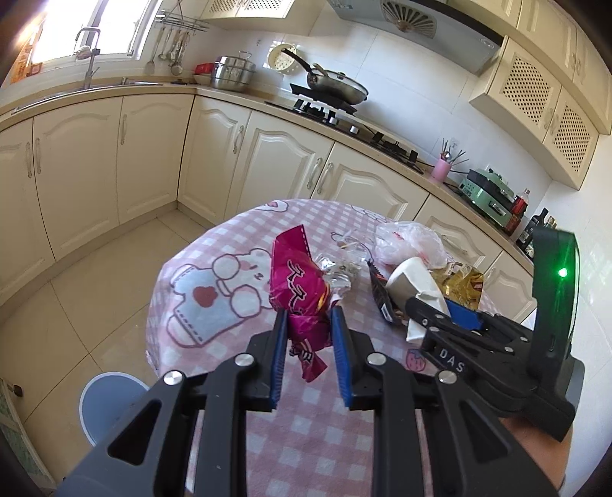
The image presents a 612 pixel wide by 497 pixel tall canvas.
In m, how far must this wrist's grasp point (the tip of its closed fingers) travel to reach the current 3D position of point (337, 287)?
0.092

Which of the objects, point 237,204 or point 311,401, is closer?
point 311,401

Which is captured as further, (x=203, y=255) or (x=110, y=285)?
(x=110, y=285)

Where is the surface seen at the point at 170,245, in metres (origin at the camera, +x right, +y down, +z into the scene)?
(-0.750, -0.054, 1.130)

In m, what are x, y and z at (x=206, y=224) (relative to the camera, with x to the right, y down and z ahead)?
(-0.606, -0.183, 1.309)

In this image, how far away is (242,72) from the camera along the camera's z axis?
44.23 inches

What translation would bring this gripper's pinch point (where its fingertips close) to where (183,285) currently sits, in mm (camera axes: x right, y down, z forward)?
(-105, -10, 46)

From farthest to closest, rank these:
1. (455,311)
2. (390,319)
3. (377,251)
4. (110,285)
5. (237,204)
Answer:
(237,204) → (110,285) → (377,251) → (390,319) → (455,311)

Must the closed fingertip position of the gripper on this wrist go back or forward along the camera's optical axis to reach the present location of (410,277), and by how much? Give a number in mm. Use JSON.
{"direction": "forward", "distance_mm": 82}

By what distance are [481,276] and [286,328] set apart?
329 mm

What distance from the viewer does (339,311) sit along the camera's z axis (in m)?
0.118

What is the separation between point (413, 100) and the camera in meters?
1.056

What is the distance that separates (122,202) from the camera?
905mm

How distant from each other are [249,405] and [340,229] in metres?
0.312

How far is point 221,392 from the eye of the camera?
2.40 inches

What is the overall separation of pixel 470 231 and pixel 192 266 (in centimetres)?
94.4

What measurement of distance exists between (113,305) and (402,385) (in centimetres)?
110.7

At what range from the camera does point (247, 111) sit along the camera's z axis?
89.2 centimetres

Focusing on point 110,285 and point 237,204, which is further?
point 237,204

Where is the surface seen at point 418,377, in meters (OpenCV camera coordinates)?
(0.041, 0.045, 0.072)

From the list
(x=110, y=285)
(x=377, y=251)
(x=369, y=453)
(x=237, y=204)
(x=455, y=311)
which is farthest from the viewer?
(x=237, y=204)

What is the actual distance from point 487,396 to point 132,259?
4.306 feet

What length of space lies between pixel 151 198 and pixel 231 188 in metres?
0.508

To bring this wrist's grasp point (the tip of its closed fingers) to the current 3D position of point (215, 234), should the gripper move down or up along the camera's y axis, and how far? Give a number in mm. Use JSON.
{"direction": "up", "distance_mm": 57}

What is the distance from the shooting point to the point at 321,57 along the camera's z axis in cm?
110.7

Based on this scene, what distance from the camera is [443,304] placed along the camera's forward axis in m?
0.197

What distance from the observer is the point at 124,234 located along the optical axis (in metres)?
1.022
